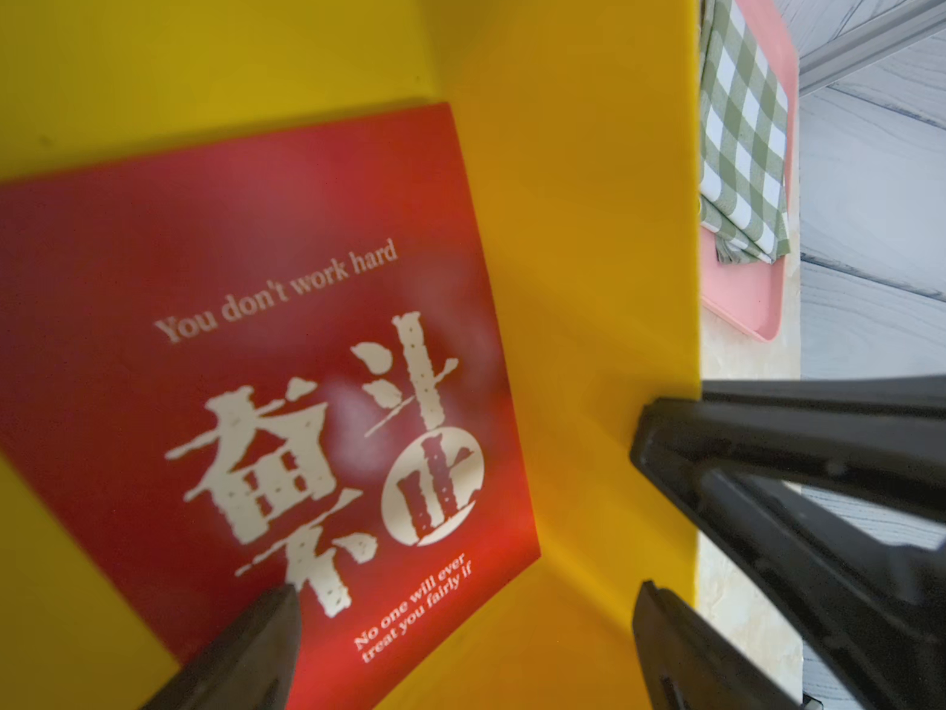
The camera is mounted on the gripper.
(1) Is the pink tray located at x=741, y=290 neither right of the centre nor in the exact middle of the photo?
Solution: no
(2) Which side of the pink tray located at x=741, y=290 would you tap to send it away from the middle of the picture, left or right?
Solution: left
